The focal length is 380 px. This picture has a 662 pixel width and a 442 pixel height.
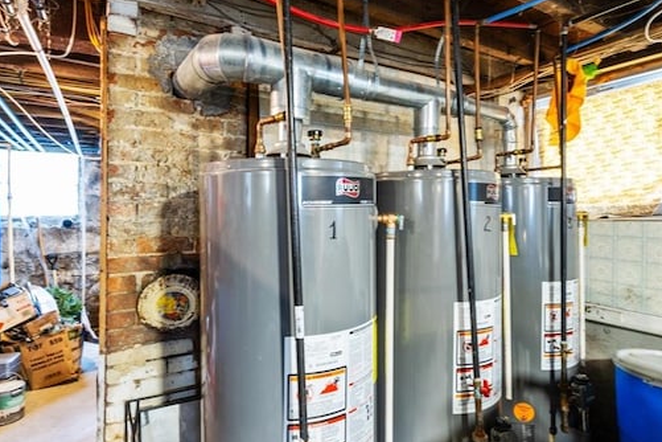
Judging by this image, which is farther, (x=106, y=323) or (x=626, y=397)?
(x=626, y=397)

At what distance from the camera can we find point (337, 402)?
3.48 ft

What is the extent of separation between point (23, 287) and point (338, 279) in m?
4.42

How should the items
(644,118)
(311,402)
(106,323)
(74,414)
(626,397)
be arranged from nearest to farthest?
(311,402) → (106,323) → (626,397) → (644,118) → (74,414)

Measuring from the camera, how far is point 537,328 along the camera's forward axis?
190 cm

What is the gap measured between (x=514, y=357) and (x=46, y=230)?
5.89 metres

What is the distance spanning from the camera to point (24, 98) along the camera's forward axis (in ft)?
10.3

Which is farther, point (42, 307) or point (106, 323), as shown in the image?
point (42, 307)

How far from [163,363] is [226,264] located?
771 millimetres

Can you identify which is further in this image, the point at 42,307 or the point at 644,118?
the point at 42,307

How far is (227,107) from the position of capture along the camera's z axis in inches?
68.3

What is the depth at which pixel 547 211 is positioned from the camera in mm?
1963

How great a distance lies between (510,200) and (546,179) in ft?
0.73

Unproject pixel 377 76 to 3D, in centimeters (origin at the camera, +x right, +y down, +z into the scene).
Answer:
(20, -62, 171)

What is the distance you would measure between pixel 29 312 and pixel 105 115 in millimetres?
3359

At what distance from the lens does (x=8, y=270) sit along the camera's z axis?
15.9 feet

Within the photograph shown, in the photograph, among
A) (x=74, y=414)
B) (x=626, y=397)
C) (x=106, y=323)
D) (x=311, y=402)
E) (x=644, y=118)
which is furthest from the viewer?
(x=74, y=414)

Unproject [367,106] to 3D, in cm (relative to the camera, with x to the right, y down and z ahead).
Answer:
(20, -64, 222)

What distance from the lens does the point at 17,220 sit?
5.00 meters

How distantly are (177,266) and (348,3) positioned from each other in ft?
4.79

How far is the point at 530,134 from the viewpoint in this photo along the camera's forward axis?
2.55 meters

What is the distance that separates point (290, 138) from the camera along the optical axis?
997mm

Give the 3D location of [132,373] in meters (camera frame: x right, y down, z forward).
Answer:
(-0.80, 0.62, 1.48)
